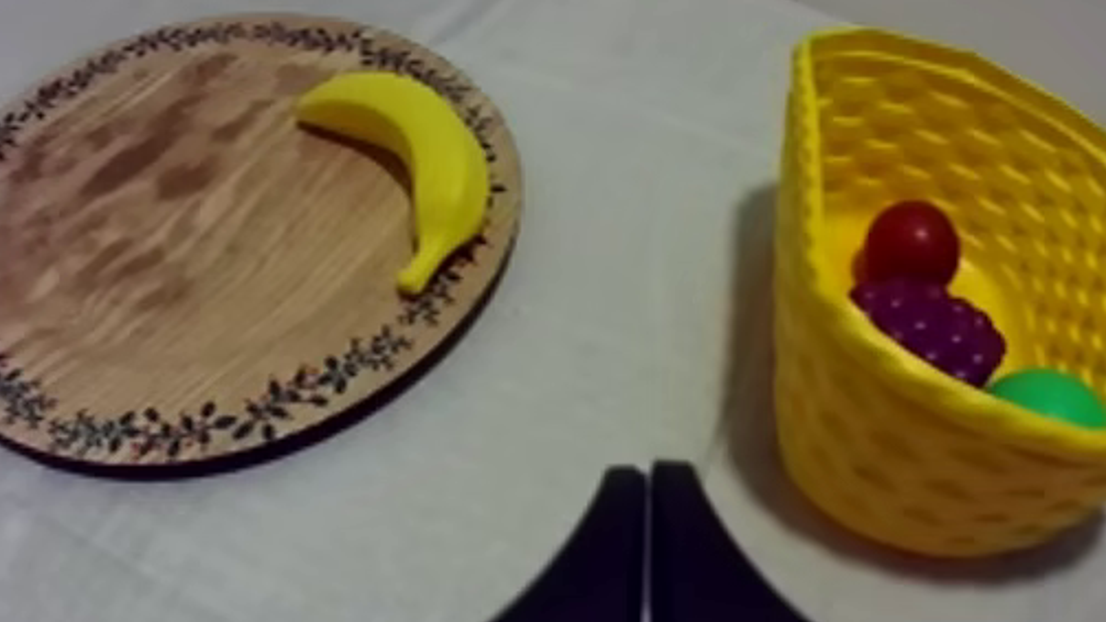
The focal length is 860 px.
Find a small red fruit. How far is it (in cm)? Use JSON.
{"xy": [911, 240], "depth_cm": 38.0}
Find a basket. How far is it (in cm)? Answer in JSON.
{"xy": [955, 456], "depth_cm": 24.6}
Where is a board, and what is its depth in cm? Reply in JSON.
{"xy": [137, 256], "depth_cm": 31.5}
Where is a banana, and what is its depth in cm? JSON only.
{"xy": [423, 157], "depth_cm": 34.7}
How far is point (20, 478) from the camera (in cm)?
23.5
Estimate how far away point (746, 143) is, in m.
0.464
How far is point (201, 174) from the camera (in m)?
0.356
